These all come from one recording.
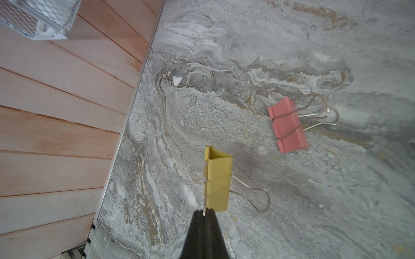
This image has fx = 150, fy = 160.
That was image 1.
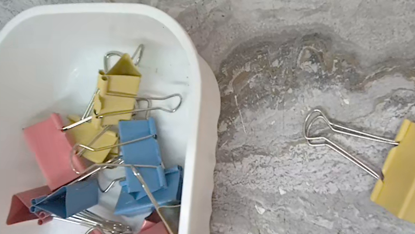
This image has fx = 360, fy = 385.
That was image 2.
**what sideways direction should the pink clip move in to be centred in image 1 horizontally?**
left

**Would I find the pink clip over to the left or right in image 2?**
left

